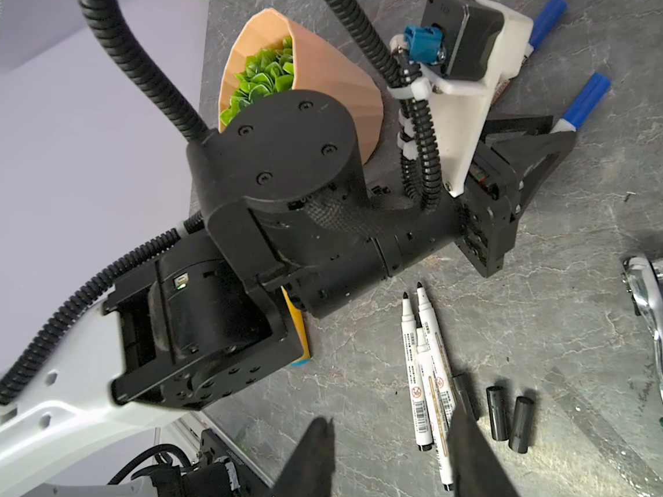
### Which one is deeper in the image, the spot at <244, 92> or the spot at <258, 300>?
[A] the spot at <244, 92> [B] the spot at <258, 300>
[A]

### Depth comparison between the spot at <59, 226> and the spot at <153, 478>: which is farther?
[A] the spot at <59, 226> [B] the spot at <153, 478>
[A]

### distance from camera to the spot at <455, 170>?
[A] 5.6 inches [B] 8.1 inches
[B]

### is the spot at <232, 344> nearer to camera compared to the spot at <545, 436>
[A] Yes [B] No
[A]

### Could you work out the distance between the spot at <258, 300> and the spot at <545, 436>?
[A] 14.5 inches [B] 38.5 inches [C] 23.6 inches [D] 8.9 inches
[D]

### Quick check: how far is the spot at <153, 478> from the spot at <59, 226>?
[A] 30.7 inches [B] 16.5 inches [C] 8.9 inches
[B]

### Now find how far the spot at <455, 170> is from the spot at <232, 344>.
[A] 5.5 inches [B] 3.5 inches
[A]

